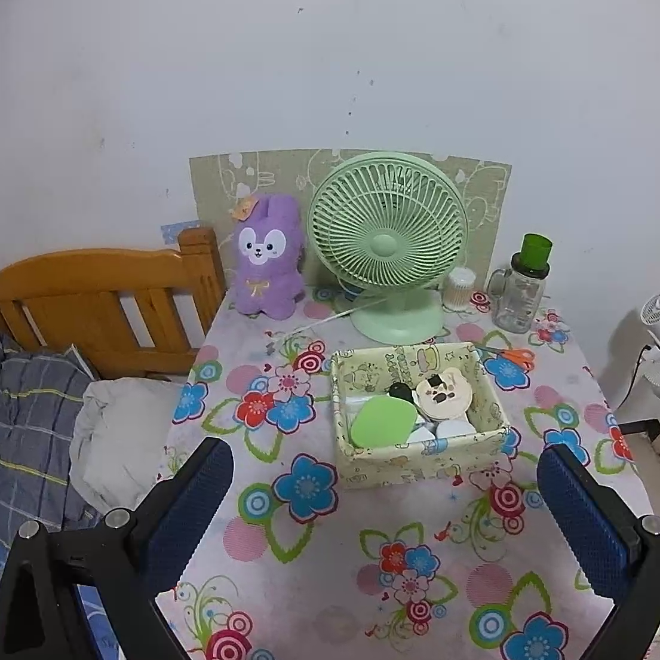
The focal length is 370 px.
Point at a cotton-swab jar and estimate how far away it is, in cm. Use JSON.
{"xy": [460, 289], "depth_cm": 68.6}
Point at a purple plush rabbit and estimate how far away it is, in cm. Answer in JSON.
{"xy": [266, 265], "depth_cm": 60.7}
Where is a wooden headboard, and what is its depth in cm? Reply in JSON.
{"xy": [98, 301], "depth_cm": 69.7}
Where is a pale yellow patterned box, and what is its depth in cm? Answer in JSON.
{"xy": [426, 459], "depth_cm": 39.3}
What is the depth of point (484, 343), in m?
0.651
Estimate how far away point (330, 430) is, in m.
0.496
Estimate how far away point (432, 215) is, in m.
0.431
